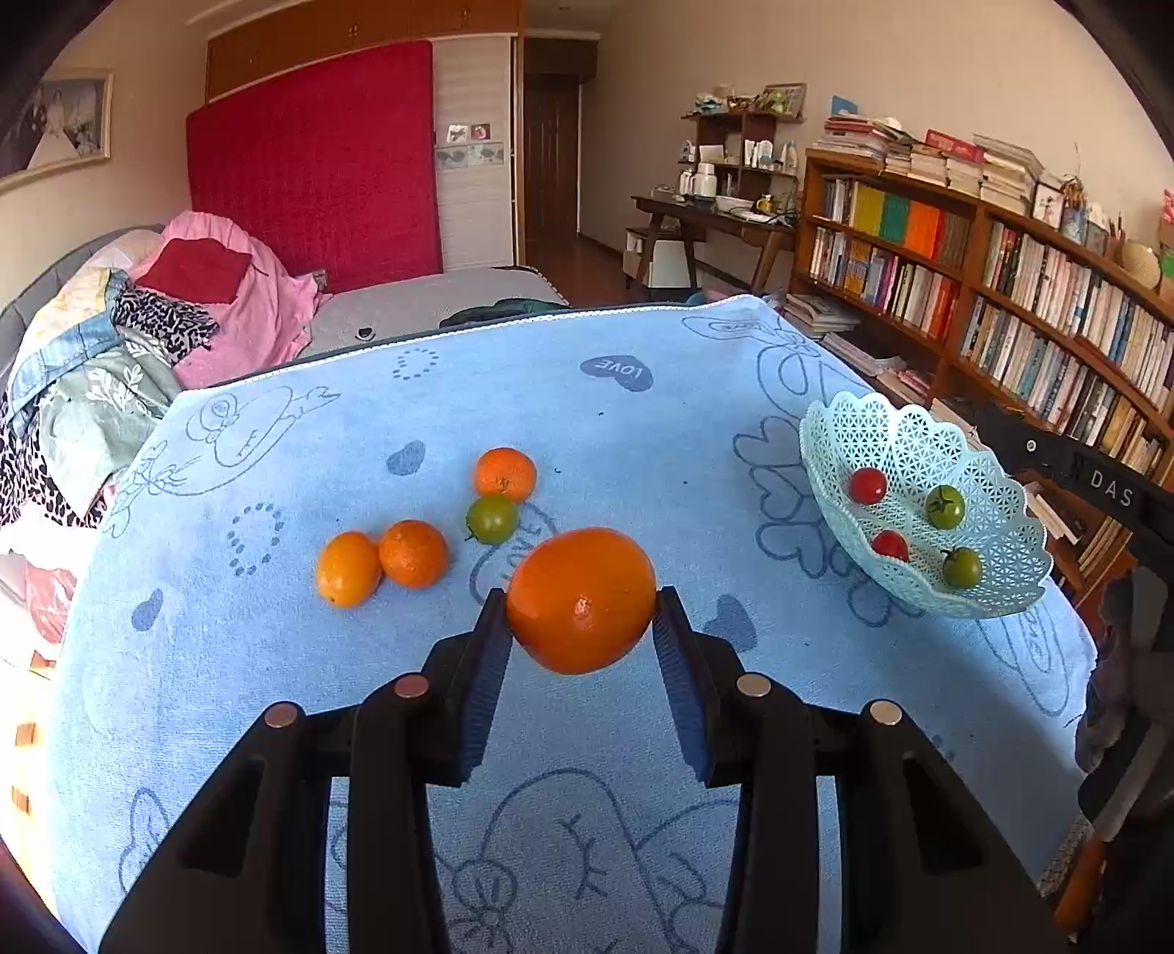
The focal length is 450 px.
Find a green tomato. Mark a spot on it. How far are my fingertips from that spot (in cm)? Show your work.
Where the fingertips would meet: pixel (581, 602), depth ≈ 13.1 cm
Green tomato: pixel (492, 518), depth ≈ 25.5 cm
Forward = object depth - fingertip depth = 25.5 - 13.1 = 12.4 cm
Right of the fingertips ≈ -5.1 cm
Down from the fingertips ≈ -1.5 cm
Straight-line distance = sqrt(forward^2 + right^2 + down^2) = sqrt(12.4^2 + (-5.1)^2 + (-1.5)^2) = 13.5 cm
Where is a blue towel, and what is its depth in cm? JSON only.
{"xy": [282, 660], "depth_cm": 19.2}
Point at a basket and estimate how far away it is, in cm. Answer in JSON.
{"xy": [918, 448], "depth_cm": 30.3}
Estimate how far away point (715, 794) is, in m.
0.16
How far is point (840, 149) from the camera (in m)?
1.11
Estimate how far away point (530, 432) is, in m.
0.35
